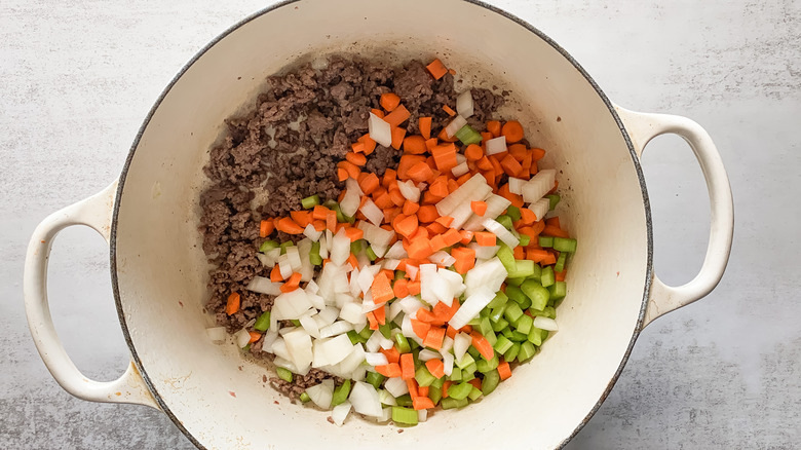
front-most of the browned ground beef, the pot handle at column 41, row 310: The pot handle.
distance camera to point column 643, row 82: 50.2 cm.
the chopped vegetable pile z-depth: 46.9 cm.
